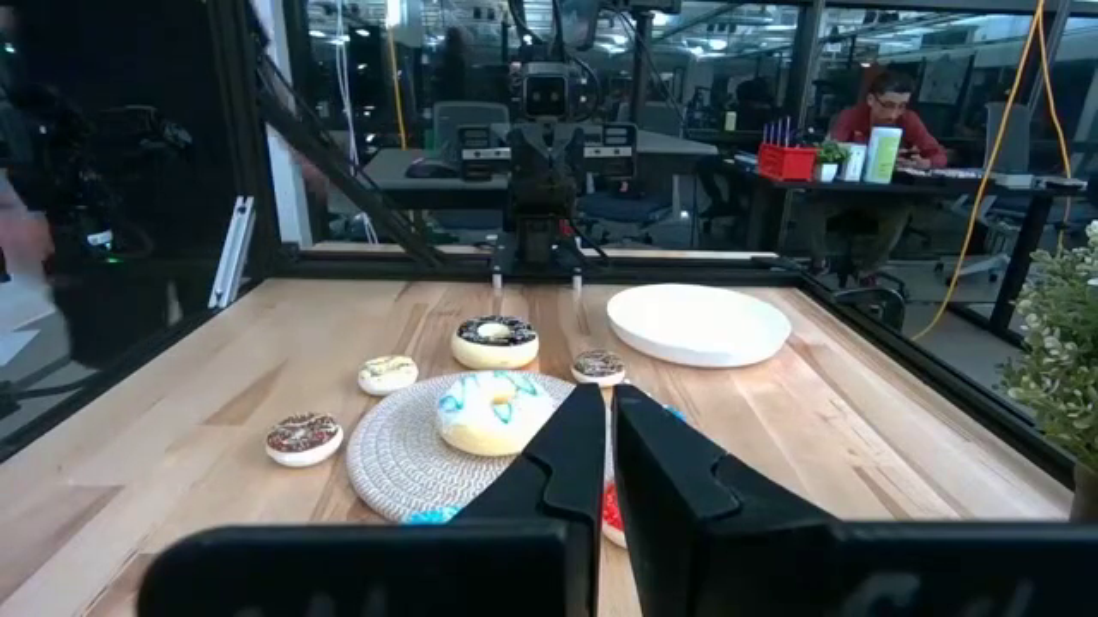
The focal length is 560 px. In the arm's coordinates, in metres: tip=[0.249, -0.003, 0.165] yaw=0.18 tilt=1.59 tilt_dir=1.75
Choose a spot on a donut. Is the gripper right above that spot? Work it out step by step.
Donut: at (493, 343)
Spot straight below the gripper: below the picture
Gap right in the picture ≈ -0.069 m
Gap up in the picture ≈ 0.372 m
Picture right, in the arm's axes = (cos(yaw), sin(yaw)) = (cos(0.18), sin(0.18)) = (0.984, 0.179)
Picture up, in the arm's axes = (-sin(yaw), cos(yaw)) = (-0.179, 0.984)
Move = gap right · picture right + gap up · picture up = -0.069 · (0.984, 0.179) + 0.372 · (-0.179, 0.984) = (-0.134, 0.354) m
New position = tip + move = (0.249, -0.003) + (-0.134, 0.354) = (0.115, 0.351) m
Length of the move = √((-0.134)² + 0.354²) = 0.379 m
Lined up (within 0.02 m)? 0.379 ≥ 0.02, so no
